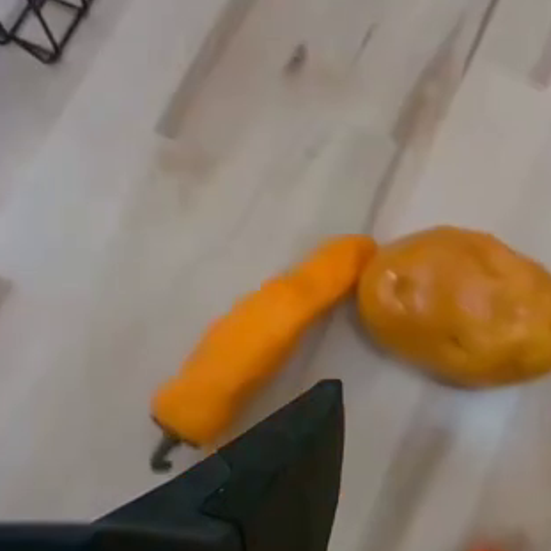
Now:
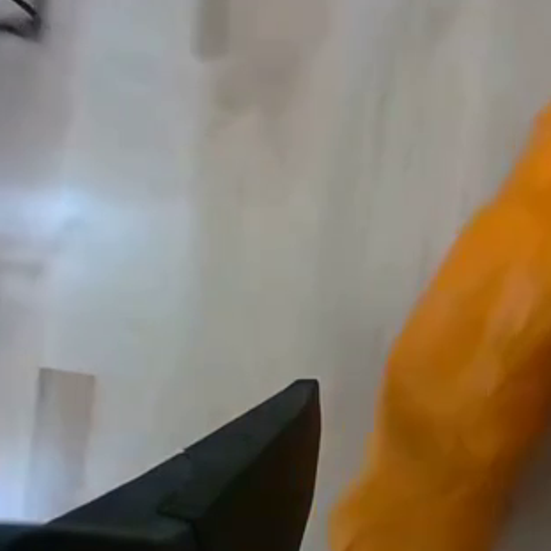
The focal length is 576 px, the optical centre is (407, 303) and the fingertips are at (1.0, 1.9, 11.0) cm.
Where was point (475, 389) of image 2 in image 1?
[248, 352]
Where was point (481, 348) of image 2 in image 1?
[255, 337]
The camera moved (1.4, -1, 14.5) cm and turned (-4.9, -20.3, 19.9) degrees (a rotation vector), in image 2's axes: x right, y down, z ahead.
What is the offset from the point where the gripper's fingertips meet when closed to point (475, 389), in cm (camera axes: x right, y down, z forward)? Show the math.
Same point in image 1: (248, 352)
Lens distortion: small
Without the rotation = (248, 352) rotated by (4.9, 20.3, -19.9) degrees = (469, 317)
Disparity in y = 317 - 389 = -72 px
Pixels from centre = 317 - 303 = 14 px
Depth = (focal length * move down - pixels from centre * move ahead) / disparity = (576 * (-1) - 14 * 14.5) / (-72) = (-576 - 203) / (-72) = -779 / (-72) = 10.8 cm
Right of the camera = (x - centre x) * depth / focal length = (475 - 407) * 10.8 / 576 = 1.3 cm
Down from the camera = (y - centre y) * depth / focal length = (389 - 303) * 10.8 / 576 = 1.6 cm
From the fingertips = (right, down, depth) - fingertips = (1.3, 1.6, 10.8) - (1.0, 1.9, 11.0) = (0.3, -0.3, -0.2) cm
If I closed now, would that point be between the fingertips? yes
